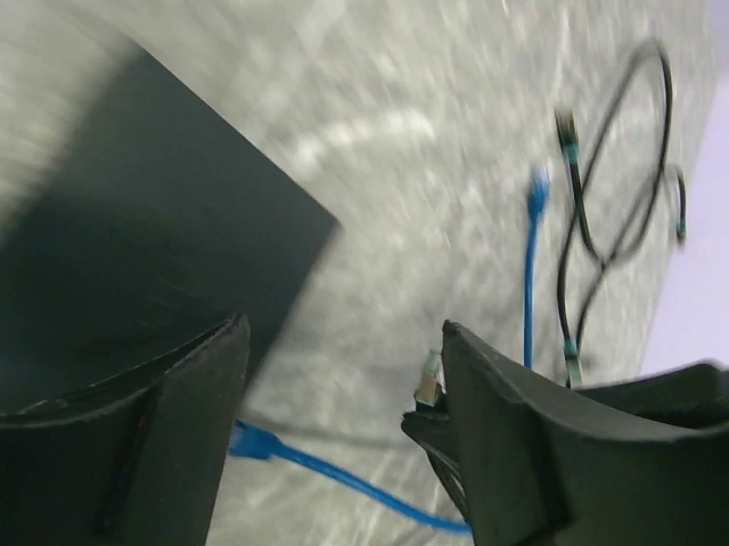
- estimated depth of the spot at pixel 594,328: 51.4 cm
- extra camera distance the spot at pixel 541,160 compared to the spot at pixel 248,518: 13.5 cm
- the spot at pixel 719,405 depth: 15.0 cm
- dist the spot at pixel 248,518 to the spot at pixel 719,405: 20.6 cm
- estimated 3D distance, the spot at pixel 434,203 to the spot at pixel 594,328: 34.5 cm
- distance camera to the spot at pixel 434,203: 27.4 cm
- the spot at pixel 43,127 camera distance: 13.7 cm
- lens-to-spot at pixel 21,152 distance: 13.5 cm
